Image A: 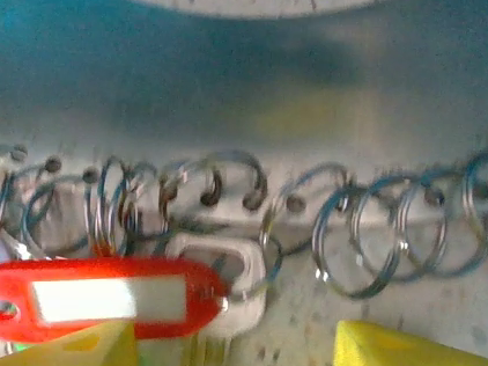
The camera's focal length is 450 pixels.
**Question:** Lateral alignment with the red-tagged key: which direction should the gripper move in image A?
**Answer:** left

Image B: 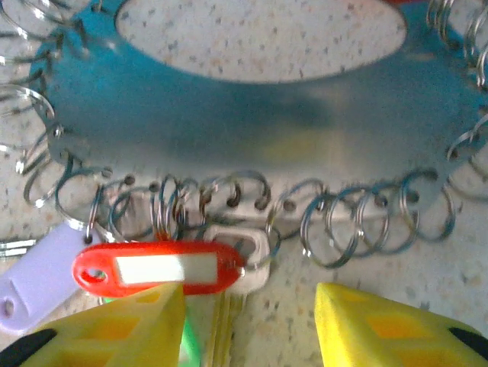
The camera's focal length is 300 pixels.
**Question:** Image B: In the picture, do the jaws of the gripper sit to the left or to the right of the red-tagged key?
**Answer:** right

